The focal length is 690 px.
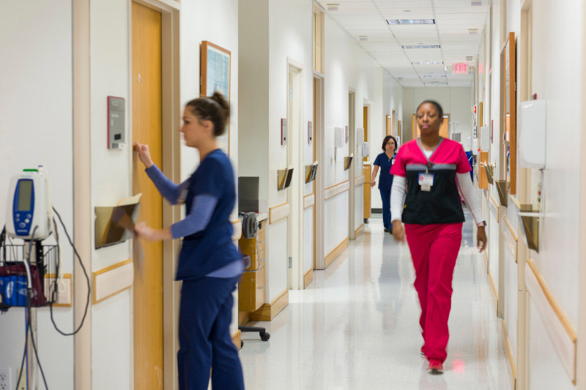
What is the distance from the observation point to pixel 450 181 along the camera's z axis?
4648 millimetres

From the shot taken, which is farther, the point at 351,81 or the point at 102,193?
the point at 351,81

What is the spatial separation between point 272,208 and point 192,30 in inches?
94.7

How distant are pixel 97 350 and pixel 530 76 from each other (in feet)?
8.70

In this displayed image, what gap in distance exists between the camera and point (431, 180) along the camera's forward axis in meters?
4.62

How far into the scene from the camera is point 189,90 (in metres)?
4.10

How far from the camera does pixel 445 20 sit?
998 centimetres

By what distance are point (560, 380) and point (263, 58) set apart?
4.32 meters

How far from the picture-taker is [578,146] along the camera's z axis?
2.00 meters

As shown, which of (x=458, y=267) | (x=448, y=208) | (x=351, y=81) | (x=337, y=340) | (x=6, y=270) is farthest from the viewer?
(x=351, y=81)

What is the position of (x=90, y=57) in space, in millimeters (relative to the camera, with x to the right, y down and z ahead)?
(-859, -584, 2928)

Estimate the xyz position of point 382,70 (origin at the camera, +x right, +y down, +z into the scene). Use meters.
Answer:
(2.16, -3.00, 16.61)

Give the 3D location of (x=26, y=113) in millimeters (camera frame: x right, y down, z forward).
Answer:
(-1100, -338, 2844)

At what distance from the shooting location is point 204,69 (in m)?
4.28

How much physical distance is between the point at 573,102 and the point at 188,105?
68.0 inches

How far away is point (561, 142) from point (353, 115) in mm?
9540

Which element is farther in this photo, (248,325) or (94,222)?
(248,325)

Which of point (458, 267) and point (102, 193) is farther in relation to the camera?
point (458, 267)

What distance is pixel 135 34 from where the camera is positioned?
3.52 metres

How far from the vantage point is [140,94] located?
3592 mm

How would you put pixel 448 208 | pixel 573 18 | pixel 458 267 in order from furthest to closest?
pixel 458 267 → pixel 448 208 → pixel 573 18

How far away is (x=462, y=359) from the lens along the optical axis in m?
5.00

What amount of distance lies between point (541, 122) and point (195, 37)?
7.38 feet
